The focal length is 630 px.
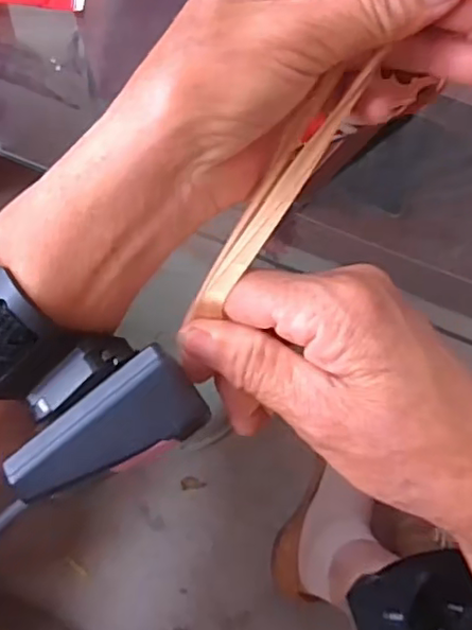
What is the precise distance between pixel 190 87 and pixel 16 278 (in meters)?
0.09

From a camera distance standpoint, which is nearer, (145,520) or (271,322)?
(271,322)

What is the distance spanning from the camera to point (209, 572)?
79.8 centimetres

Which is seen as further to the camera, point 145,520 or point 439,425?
point 145,520

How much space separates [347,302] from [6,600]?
658 millimetres

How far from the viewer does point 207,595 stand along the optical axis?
2.613 feet

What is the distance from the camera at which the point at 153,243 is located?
0.714 feet

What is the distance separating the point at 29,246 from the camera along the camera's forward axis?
8.04 inches

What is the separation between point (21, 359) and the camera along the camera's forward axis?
21.4 cm

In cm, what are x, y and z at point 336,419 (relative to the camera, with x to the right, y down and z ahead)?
(3.1, 3.2, 22.4)

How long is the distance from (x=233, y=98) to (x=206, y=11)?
3.5 cm

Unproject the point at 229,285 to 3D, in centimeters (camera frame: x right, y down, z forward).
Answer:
(-0.4, -1.2, 23.5)

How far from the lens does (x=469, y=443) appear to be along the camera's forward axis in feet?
0.72

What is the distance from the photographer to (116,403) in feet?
0.74

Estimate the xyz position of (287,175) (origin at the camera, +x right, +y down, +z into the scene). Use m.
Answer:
(0.018, -0.051, 0.227)

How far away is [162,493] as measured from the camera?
0.79 metres

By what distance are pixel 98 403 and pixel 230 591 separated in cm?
63.7

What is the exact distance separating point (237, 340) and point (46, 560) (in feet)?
2.00

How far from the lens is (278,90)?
192 mm

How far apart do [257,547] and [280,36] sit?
0.71 m
